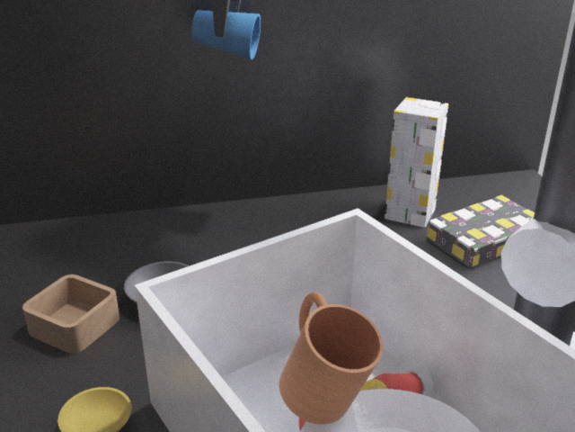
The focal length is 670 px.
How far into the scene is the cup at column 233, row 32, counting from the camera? Approximately 38.2 inches
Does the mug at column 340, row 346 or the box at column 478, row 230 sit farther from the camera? The box
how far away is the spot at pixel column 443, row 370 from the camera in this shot Approximately 30.4 inches
